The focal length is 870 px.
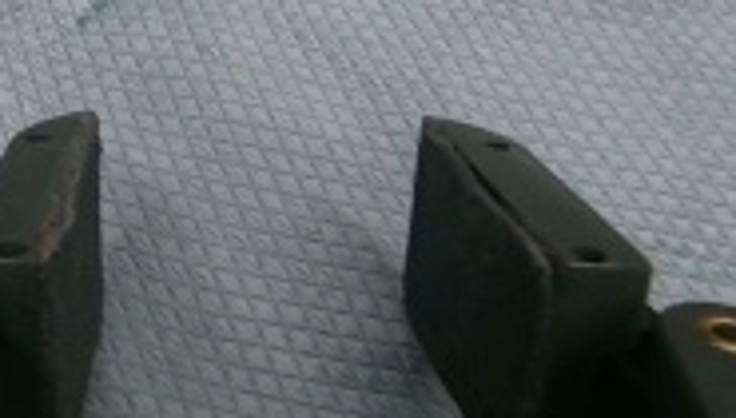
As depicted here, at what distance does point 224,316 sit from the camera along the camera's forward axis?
0.353 ft

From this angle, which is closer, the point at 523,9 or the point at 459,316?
the point at 459,316

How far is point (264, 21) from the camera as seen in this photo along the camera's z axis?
0.130m

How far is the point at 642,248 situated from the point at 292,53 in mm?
55

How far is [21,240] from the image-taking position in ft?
0.212

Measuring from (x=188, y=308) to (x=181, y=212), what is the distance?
13mm

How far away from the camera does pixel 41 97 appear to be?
0.375 ft

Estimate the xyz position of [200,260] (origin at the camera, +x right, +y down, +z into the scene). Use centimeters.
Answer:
(-2.2, 0.7, 11.0)

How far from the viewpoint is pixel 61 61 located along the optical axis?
0.383 feet

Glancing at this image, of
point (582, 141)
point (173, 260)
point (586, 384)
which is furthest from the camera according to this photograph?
point (582, 141)

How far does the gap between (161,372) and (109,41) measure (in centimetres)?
4.9

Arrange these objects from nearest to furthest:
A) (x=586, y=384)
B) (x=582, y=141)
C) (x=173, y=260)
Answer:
(x=586, y=384), (x=173, y=260), (x=582, y=141)

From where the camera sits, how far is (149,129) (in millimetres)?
116

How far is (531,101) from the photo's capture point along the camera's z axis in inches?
5.24

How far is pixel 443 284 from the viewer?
88 mm

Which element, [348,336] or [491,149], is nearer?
[491,149]

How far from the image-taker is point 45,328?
2.52 inches

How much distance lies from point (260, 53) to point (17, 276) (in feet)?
0.232

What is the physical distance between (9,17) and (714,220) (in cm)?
10.3

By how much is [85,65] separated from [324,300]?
47mm

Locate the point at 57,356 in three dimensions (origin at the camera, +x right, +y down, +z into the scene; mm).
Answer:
(-25, 12, 66)

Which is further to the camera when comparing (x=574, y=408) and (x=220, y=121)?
(x=220, y=121)

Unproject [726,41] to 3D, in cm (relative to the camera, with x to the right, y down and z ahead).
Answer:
(5.4, -2.6, 14.6)
